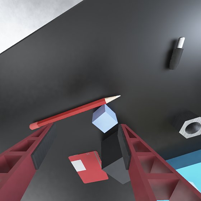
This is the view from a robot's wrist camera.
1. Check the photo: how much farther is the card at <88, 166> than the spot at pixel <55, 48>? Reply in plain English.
Along the optical axis, the card at <88, 166> lies beyond the spot at pixel <55, 48> by 0.080 m.
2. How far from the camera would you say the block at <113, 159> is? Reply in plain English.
The z-distance from the camera to the block at <113, 159> is 0.124 m.
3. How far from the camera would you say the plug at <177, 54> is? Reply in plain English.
Measured from the camera, the plug at <177, 54> is 0.108 m away.
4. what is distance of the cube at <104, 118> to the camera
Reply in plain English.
The range from the camera to the cube at <104, 118> is 0.122 m.
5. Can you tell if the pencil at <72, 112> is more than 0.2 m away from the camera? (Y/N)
N
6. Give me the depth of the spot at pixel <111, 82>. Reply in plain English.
The camera sees the spot at pixel <111, 82> at a depth of 0.128 m.
